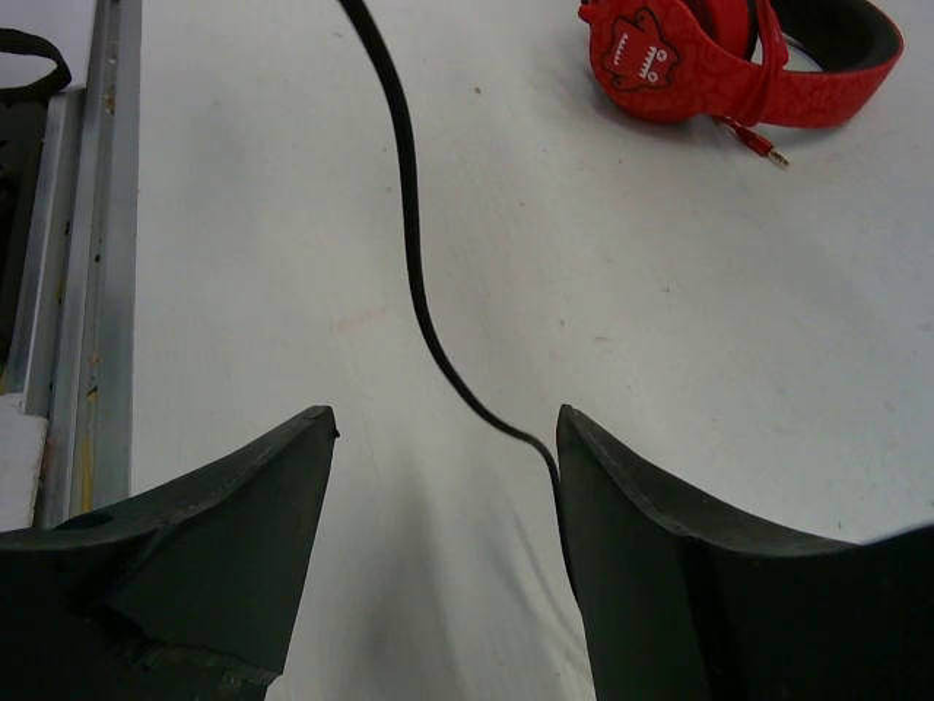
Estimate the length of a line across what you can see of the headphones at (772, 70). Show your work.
Actual span ≈ 15.7 cm
Edge pixels: (593, 70), (889, 70)
Span in pixels = 889 - 593 = 296 px
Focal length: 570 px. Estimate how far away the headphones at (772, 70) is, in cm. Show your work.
Distance from the camera = focal length · actual span / span in pixels = 570 · 15.7 / 296 = 30.2 cm
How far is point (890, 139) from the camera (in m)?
0.335
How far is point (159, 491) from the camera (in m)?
0.090
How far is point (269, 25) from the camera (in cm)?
41.1
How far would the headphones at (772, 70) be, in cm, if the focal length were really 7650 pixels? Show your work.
Distance from the camera = focal length · actual span / span in pixels = 7650 · 15.7 / 296 = 405.8 cm
